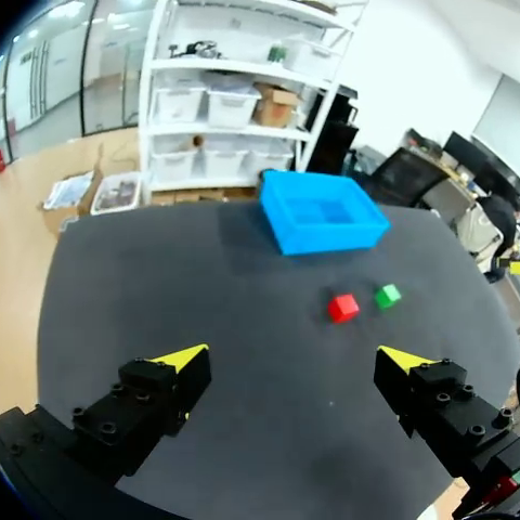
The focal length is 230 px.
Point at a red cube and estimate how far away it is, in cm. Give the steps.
Position in the image: (343, 308)
Edges: (329, 314), (356, 301)
Apparent size = sqrt((356 - 329)^2 + (314 - 301)^2) = 30 px
True size ≈ 4.4 cm
Distance from the camera = focal length * true size / apparent size = 230 * 4.4 / 30 = 33.7 cm
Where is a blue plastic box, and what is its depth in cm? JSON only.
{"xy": [317, 213], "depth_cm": 49.7}
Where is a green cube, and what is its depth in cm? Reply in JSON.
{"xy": [387, 297], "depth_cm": 36.8}
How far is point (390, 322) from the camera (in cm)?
36.7
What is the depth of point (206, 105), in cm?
109.9
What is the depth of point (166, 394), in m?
0.067
